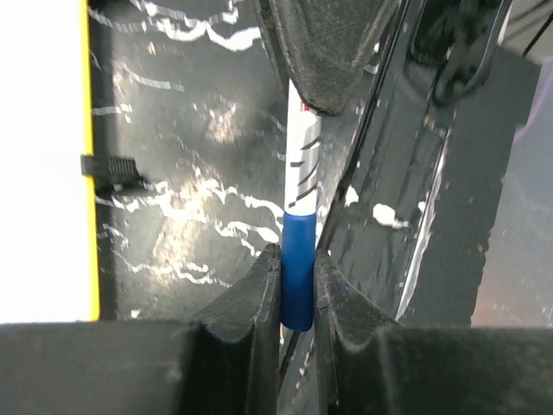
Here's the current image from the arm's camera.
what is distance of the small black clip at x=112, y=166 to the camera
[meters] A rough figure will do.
It's 0.23 m away.
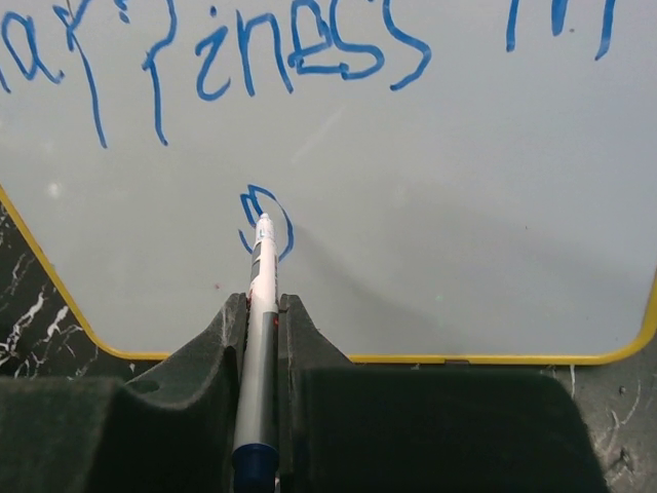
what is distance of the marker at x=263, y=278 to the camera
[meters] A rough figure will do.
It's 0.15 m away.
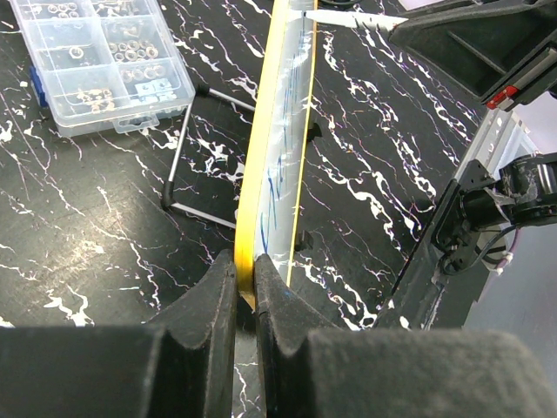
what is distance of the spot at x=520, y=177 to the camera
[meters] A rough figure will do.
It's 0.49 m away.
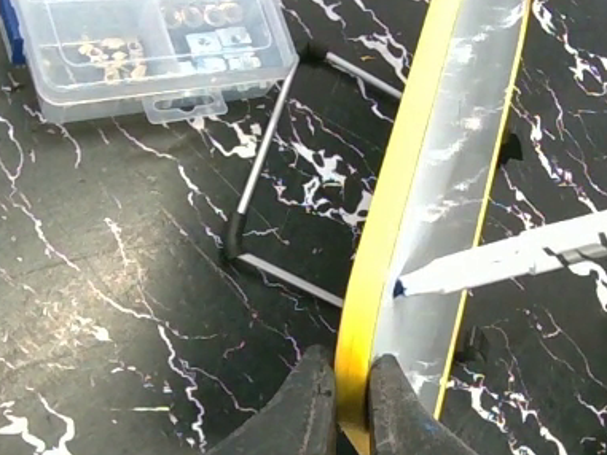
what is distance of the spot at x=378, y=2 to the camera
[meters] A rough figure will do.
It's 0.48 m away.
